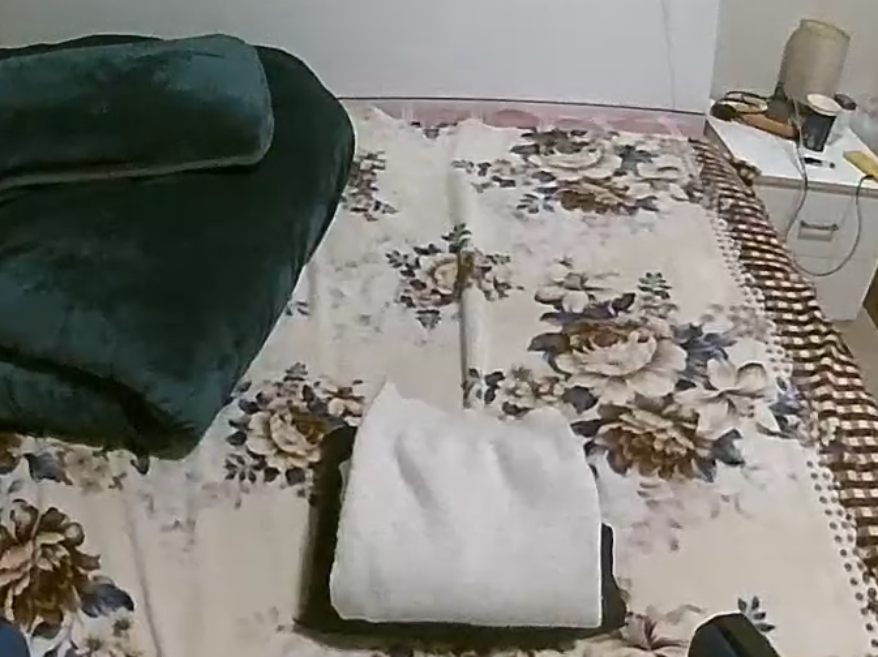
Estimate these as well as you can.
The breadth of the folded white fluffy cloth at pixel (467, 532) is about 0.241 m.
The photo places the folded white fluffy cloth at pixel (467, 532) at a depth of 0.703 m.
